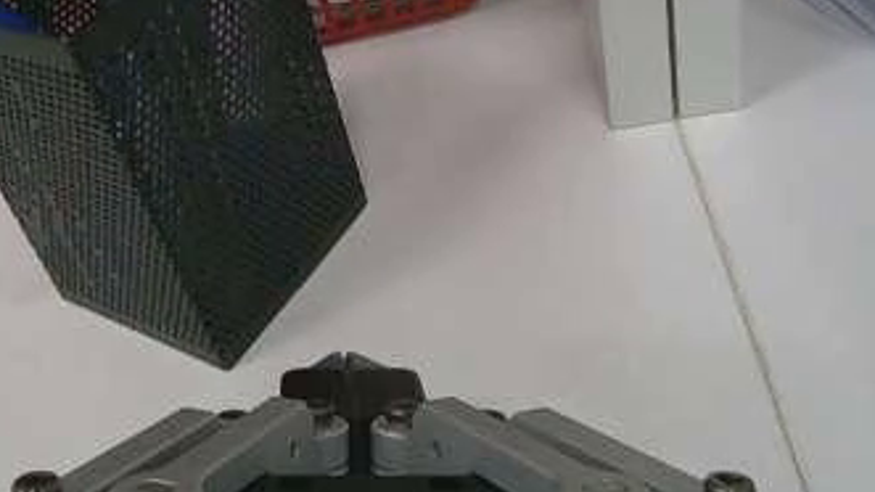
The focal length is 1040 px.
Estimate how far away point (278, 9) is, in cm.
26.4
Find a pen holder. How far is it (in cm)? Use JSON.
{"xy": [162, 138], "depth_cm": 24.2}
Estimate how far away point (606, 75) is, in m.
0.301
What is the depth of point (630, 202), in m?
0.289
